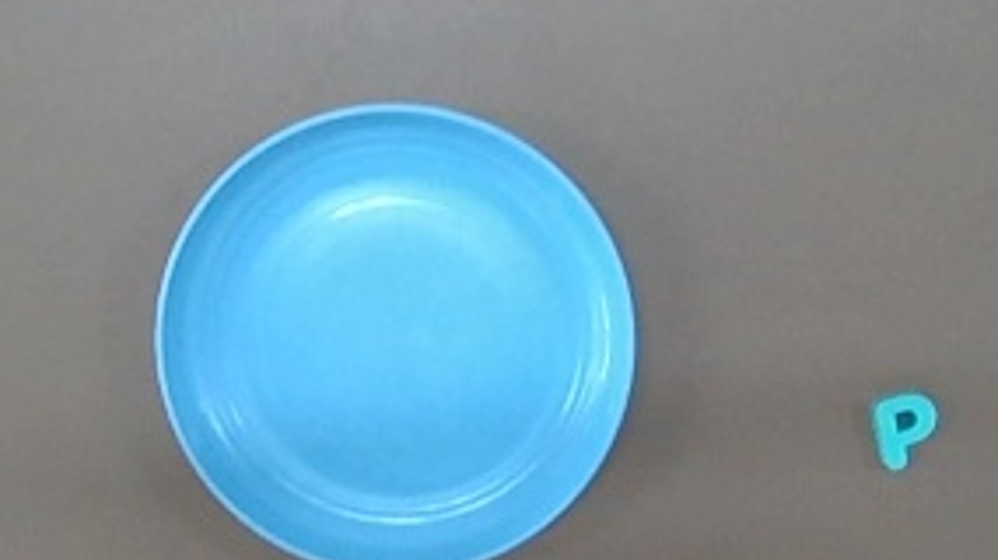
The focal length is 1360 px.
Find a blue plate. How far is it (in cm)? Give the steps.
Position in the image: (393, 316)
Edges: (159, 341), (632, 341)
Size in pixels = 632 - 159 = 473 px
Physical size ≈ 19.6 cm
Depth = focal length × physical size / size in pixels = 1360 × 19.6 / 473 = 56.4 cm
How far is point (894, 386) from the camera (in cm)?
58.6
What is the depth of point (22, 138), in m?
0.575
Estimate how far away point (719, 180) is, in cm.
57.5
